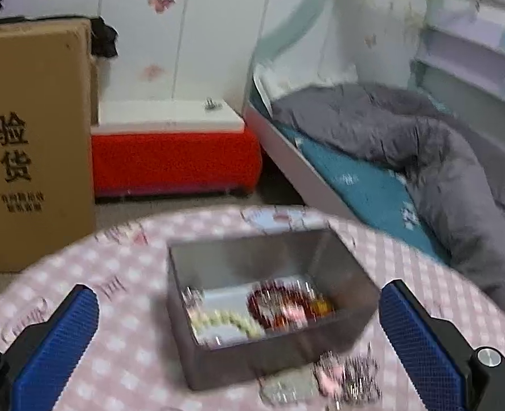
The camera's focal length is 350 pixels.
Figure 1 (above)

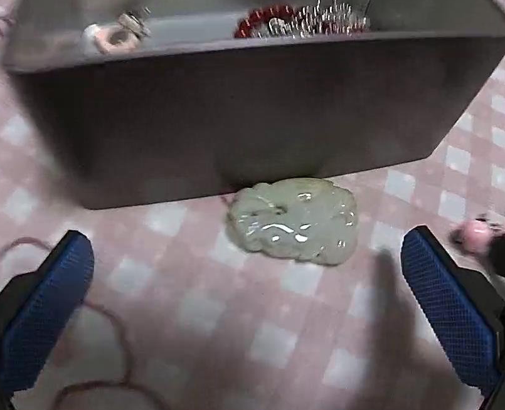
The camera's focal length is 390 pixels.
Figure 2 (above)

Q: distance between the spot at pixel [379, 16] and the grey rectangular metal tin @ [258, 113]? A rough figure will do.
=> 0.1 m.
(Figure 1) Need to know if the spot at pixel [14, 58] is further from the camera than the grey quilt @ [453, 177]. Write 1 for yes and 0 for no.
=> 0
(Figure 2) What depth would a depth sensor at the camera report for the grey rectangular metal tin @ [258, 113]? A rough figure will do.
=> 0.1 m.
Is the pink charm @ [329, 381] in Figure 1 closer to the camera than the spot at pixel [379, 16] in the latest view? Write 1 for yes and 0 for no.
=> 0
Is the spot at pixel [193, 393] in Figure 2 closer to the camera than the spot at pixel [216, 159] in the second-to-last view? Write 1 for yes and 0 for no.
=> 1
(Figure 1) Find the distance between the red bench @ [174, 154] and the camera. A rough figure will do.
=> 1.4 m.
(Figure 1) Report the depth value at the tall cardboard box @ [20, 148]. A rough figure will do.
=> 0.8 m.
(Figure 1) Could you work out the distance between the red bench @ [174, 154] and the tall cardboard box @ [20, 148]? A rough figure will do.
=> 0.7 m.
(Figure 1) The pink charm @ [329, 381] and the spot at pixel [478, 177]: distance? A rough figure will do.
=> 0.9 m.
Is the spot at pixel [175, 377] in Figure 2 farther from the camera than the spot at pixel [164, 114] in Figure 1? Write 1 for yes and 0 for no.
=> 0
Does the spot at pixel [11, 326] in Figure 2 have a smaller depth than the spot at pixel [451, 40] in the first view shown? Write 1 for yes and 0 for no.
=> 1
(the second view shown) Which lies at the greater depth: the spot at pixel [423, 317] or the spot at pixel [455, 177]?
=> The spot at pixel [455, 177].
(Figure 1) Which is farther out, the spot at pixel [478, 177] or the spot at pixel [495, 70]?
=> The spot at pixel [495, 70].
